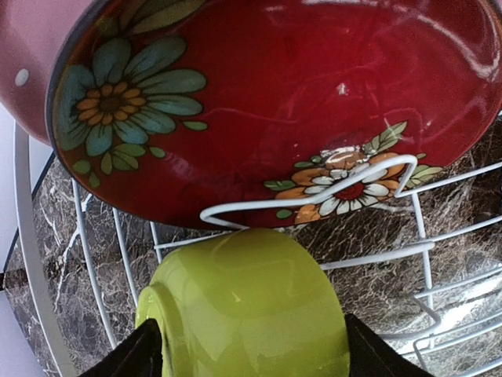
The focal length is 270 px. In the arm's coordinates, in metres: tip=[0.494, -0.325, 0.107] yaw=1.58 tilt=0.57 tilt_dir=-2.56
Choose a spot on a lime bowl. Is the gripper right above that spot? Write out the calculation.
Lime bowl: pixel (247, 298)
Going straight down, the gripper lands at: (250, 332)
Offset right in the image: about 0.003 m
Offset up in the image: about 0.019 m
Image right, in the arm's axes = (cos(yaw), sin(yaw)) = (cos(1.58), sin(1.58)) = (-0.009, 1.000)
Image up, in the arm's axes = (-sin(yaw), cos(yaw)) = (-1.000, -0.009)
Move = offset right * image right + offset up * image up = 0.003 * (-0.009, 1.000) + 0.019 * (-1.000, -0.009) = (-0.019, 0.003) m
Goal = tip + move = (0.494, -0.325) + (-0.019, 0.003) = (0.475, -0.322) m
Length of the move = sqrt((-0.019)^2 + 0.003^2) = 0.019 m
Lined up (within 0.02 m)? 0.019 < 0.02, so yes
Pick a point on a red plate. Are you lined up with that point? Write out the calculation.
Red plate: pixel (274, 94)
Going straight down, the gripper lands at: (250, 332)
Offset right in the image: about 0.017 m
Offset up in the image: about 0.079 m
Image right, in the arm's axes = (cos(yaw), sin(yaw)) = (cos(1.58), sin(1.58)) = (-0.009, 1.000)
Image up, in the arm's axes = (-sin(yaw), cos(yaw)) = (-1.000, -0.009)
Move = offset right * image right + offset up * image up = 0.017 * (-0.009, 1.000) + 0.079 * (-1.000, -0.009) = (-0.079, 0.016) m
Goal = tip + move = (0.494, -0.325) + (-0.079, 0.016) = (0.415, -0.309) m
Length of the move = sqrt((-0.079)^2 + 0.016^2) = 0.081 m
Lined up (within 0.02 m)? 0.081 >= 0.02, so no
